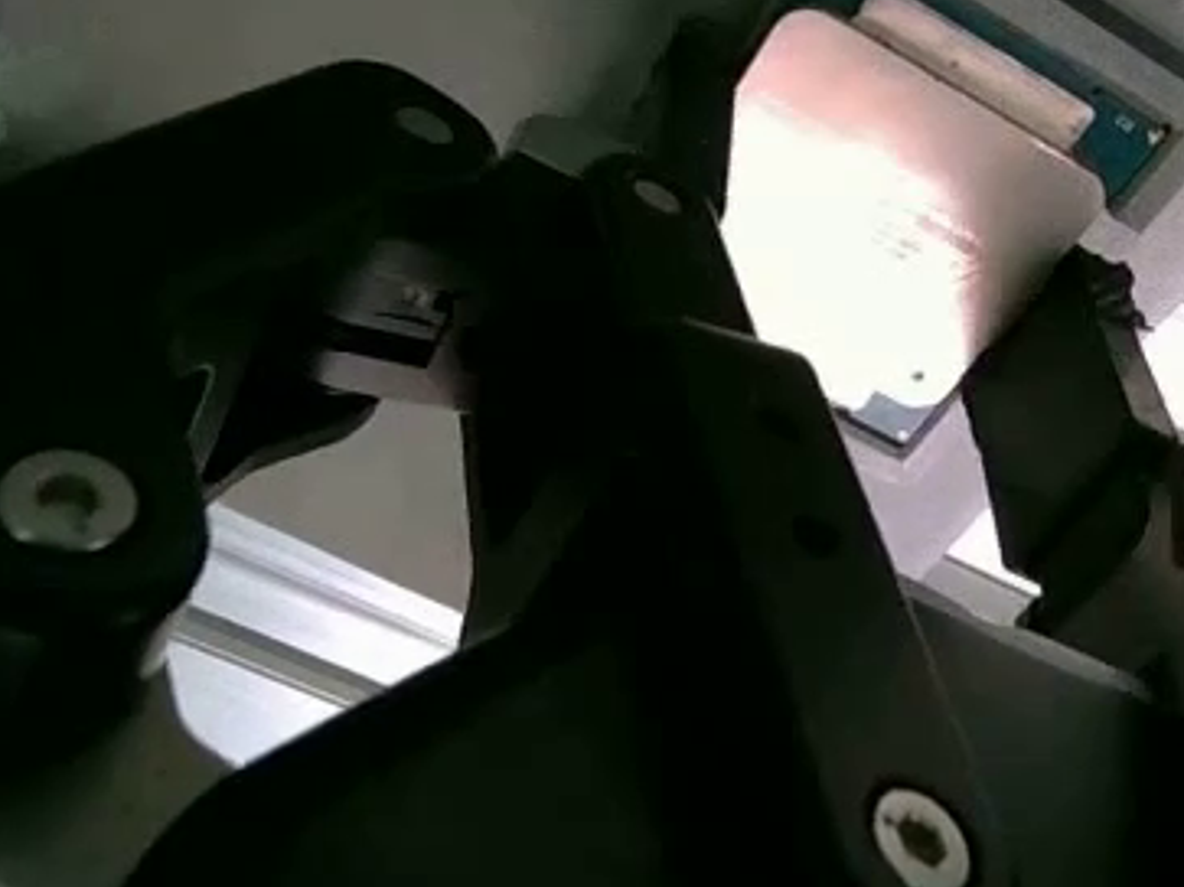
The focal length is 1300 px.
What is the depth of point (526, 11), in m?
0.153
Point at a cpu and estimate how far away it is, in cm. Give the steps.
Pixel: (898, 210)
Edges: (736, 99), (1003, 323)
Size in pixels = sqrt((1003 - 736)^2 + (323 - 99)^2) = 349 px
Real size: about 4.1 cm
Depth = focal length * real size / size in pixels = 1300 * 4.1 / 349 = 15.3 cm
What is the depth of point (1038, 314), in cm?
15.0
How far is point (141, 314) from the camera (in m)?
0.079
